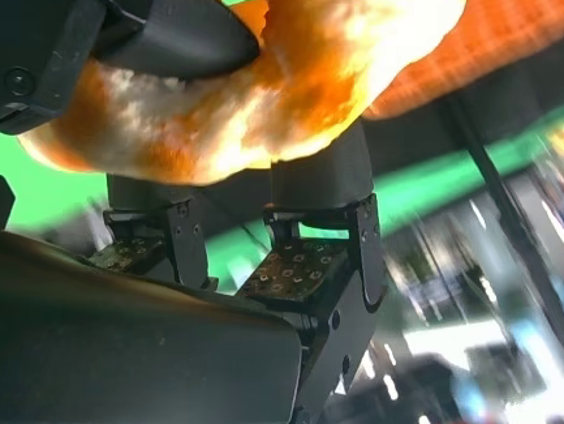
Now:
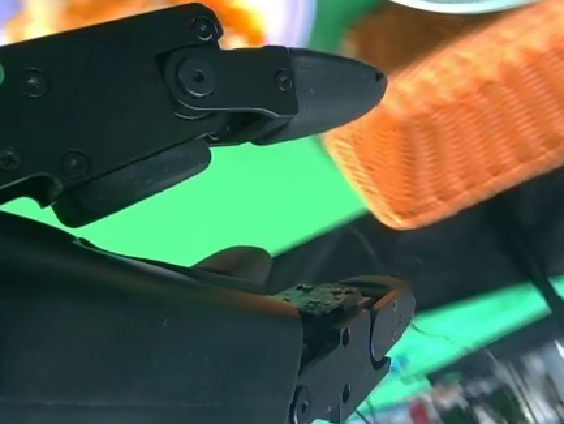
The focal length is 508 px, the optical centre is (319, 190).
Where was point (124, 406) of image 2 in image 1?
on the gripper
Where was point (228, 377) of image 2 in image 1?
on the gripper
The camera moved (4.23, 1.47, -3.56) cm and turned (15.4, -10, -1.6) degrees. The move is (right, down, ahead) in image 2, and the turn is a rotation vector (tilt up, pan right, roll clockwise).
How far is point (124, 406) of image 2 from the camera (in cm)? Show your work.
In image 1: it moves with the camera, so can't triangulate
Depth by eye ≈ 6.1 cm
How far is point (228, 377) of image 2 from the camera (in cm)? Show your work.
In image 1: it moves with the camera, so can't triangulate
Depth by eye ≈ 7.4 cm
